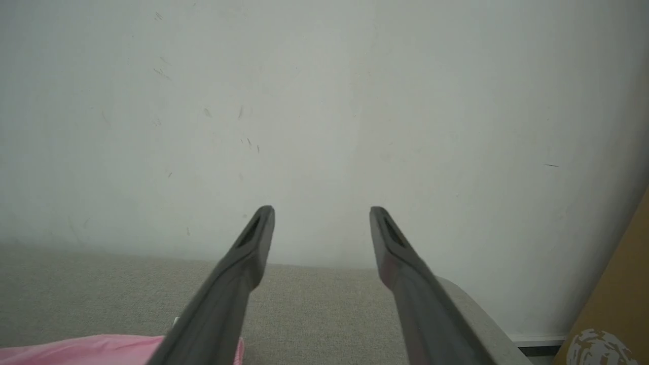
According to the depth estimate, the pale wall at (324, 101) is 47.2 cm from the camera.
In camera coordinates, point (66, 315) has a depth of 28.5 cm.
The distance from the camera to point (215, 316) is 6.1 cm.
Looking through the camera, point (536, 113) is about 48.4 cm away.
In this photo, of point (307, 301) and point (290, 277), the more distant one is point (290, 277).
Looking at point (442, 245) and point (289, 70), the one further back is point (442, 245).
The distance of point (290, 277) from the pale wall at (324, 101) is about 32.5 cm.
